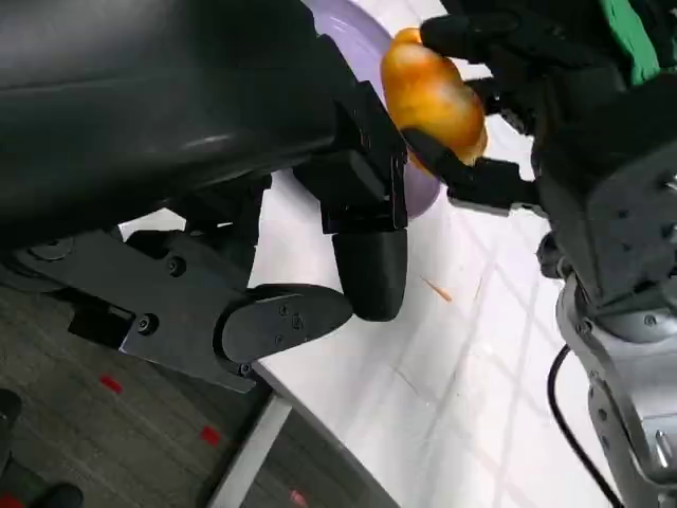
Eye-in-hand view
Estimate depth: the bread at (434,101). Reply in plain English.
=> The bread at (434,101) appears at a camera distance of 21.7 centimeters.
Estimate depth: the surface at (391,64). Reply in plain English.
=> The surface at (391,64) appears at a camera distance of 22.2 centimeters.
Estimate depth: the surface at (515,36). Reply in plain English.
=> The surface at (515,36) appears at a camera distance of 19.5 centimeters.
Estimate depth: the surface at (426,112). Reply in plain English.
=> The surface at (426,112) appears at a camera distance of 21.8 centimeters.
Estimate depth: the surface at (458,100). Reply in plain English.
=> The surface at (458,100) appears at a camera distance of 21.7 centimeters.
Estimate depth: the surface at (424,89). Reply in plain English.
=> The surface at (424,89) appears at a camera distance of 21.6 centimeters.
